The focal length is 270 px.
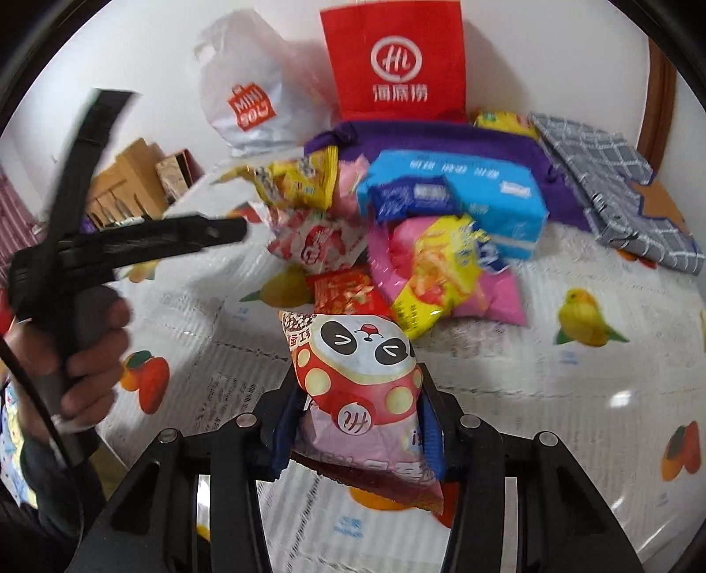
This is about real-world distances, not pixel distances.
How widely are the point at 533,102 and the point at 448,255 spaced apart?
52.4cm

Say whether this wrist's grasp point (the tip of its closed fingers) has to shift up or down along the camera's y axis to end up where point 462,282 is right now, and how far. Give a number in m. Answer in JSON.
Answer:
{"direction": "up", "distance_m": 0.046}

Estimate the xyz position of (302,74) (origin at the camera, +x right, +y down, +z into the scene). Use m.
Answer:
(-0.106, -0.417, 0.365)

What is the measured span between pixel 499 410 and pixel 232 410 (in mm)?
173

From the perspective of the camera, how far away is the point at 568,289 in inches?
7.23

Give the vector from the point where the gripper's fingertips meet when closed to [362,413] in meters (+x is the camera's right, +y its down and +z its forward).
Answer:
(0.000, -0.001, -0.049)

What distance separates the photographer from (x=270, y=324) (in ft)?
0.642

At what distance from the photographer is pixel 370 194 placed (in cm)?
19.3

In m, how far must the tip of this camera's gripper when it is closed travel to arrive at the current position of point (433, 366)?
0.055

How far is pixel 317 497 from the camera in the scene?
0.122m

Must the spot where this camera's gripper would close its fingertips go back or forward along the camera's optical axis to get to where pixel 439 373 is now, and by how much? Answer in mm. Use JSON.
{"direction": "forward", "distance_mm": 28}

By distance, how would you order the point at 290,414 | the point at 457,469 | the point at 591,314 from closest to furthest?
the point at 457,469 → the point at 290,414 → the point at 591,314

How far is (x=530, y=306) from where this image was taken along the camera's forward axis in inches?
7.11

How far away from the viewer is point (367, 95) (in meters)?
0.380

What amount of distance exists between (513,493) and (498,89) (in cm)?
61.9

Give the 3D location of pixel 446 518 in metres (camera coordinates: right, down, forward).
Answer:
(0.047, 0.117, 0.105)

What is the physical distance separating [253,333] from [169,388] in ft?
0.299

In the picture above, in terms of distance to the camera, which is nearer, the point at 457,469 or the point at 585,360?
the point at 457,469

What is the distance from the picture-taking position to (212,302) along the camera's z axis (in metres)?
0.223

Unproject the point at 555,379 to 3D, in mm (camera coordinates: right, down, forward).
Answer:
(129, 52, 139)

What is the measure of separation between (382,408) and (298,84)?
522mm

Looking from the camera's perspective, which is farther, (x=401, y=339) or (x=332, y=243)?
(x=332, y=243)

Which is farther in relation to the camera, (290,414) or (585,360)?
(585,360)

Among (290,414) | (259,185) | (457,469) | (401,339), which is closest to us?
(457,469)

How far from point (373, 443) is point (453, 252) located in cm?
11.2

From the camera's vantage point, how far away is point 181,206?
15.47 inches

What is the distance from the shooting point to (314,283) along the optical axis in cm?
20.5
